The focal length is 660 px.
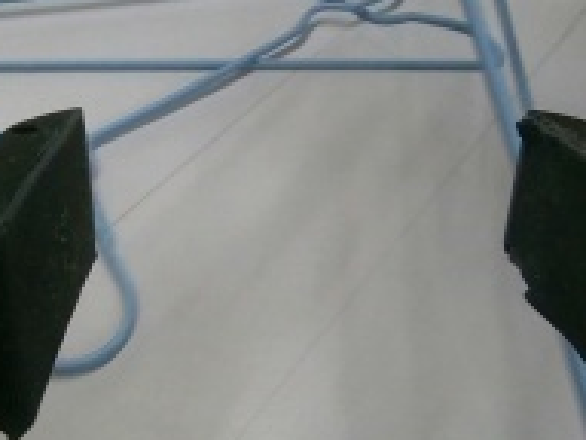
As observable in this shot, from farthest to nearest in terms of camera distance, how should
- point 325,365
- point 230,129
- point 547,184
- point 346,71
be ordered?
1. point 346,71
2. point 230,129
3. point 325,365
4. point 547,184

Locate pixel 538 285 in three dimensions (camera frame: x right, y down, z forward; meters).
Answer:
(0.038, 0.010, 0.105)

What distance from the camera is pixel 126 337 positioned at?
0.777ft

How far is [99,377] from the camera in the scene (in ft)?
0.745

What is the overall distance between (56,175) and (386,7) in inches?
12.33

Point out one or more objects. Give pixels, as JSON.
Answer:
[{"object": "blue wire", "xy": [480, 16]}]

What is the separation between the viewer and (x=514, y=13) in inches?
15.33

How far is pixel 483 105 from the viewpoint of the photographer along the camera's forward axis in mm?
341

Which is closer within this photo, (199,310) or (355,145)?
(199,310)

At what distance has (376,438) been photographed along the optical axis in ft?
0.764

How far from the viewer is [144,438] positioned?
21.8 cm

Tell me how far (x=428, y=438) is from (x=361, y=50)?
0.201 metres

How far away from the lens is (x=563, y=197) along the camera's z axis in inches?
3.89

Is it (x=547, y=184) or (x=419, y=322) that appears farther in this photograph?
(x=419, y=322)

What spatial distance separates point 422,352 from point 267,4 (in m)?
0.207

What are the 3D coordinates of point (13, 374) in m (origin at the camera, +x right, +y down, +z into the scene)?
(-0.034, 0.019, 0.080)

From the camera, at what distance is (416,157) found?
1.026 feet

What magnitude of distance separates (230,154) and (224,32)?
0.270 feet
